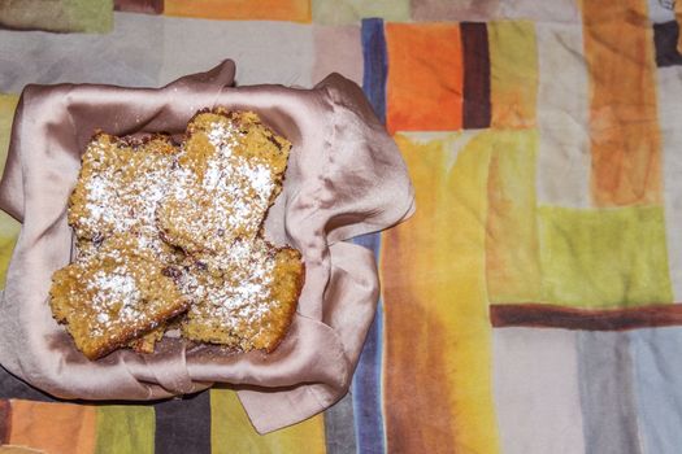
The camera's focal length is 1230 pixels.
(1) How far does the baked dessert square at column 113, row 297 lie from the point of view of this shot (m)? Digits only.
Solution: 0.685
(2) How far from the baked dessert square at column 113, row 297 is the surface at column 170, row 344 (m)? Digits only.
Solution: 0.049
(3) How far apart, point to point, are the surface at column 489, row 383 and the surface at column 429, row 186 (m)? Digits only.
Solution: 0.129
